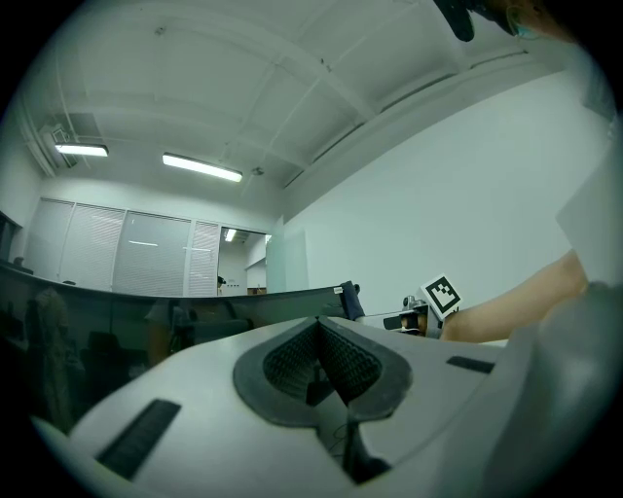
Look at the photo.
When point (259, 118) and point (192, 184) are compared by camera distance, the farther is point (192, 184).
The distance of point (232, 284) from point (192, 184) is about 12 ft.
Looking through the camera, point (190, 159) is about 5 ft away.
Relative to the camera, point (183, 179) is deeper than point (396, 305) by 3 ft.
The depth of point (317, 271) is 7 ft.
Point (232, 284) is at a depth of 15 ft.
